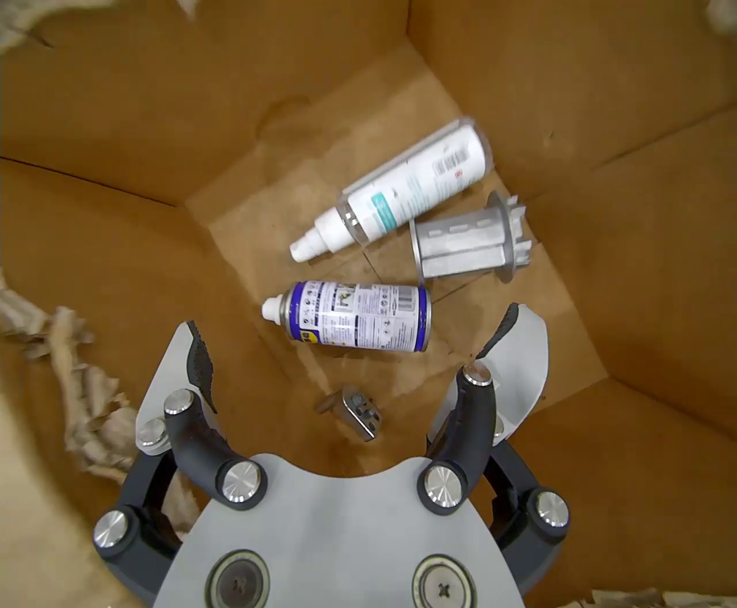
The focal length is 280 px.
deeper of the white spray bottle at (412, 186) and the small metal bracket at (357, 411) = small metal bracket
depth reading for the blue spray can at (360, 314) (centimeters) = 17.4
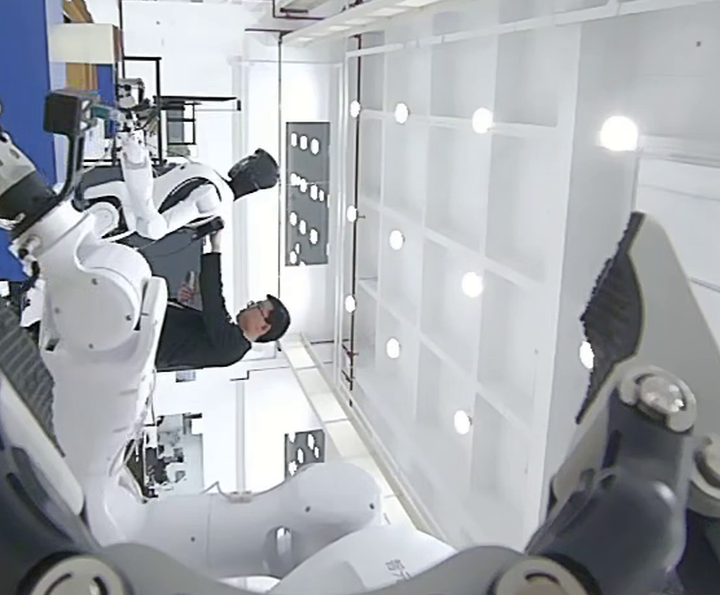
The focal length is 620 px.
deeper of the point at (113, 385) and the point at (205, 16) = point at (205, 16)
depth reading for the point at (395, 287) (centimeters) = 1067.0
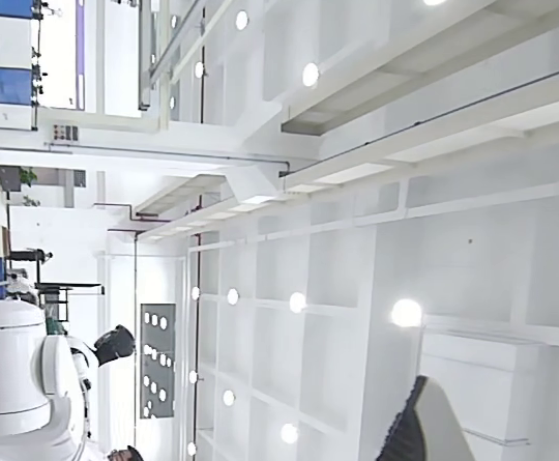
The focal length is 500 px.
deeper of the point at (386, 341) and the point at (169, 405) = point at (169, 405)
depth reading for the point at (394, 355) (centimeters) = 749.0
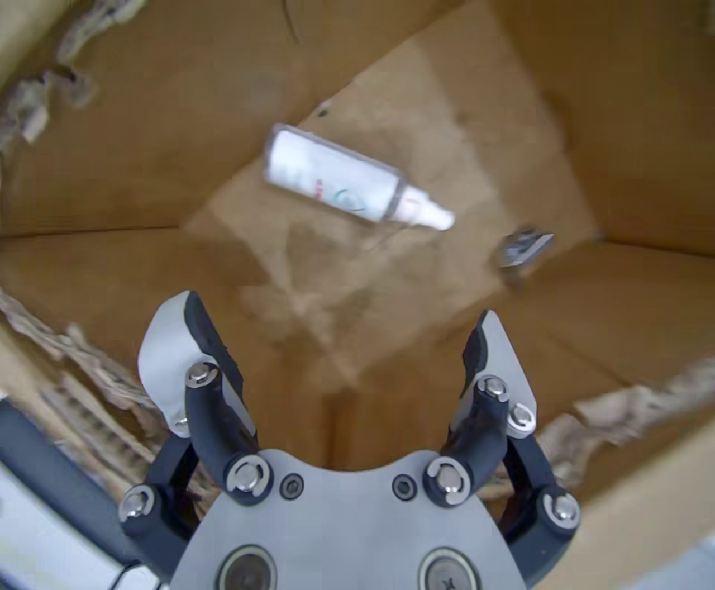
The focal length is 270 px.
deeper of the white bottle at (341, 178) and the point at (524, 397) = white bottle at (341, 178)
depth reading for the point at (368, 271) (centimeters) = 23.1
